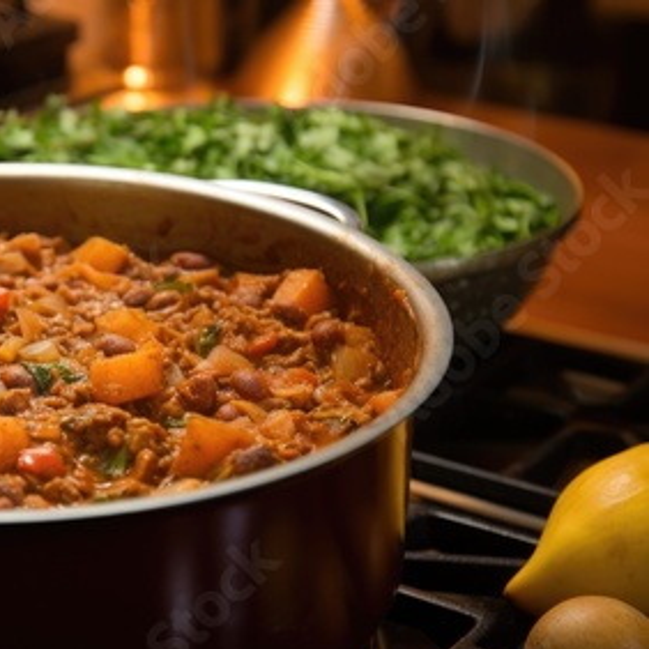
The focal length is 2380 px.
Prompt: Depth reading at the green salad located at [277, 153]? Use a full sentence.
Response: The z-distance from the camera to the green salad located at [277, 153] is 40.9 inches.

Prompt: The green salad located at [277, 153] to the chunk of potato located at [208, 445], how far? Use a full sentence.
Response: A string stretched from the green salad located at [277, 153] to the chunk of potato located at [208, 445] would measure 13.5 inches.

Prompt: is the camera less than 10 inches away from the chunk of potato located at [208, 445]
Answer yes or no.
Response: no

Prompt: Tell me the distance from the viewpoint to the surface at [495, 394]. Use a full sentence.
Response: Looking through the camera, the surface at [495, 394] is about 36.4 inches away.

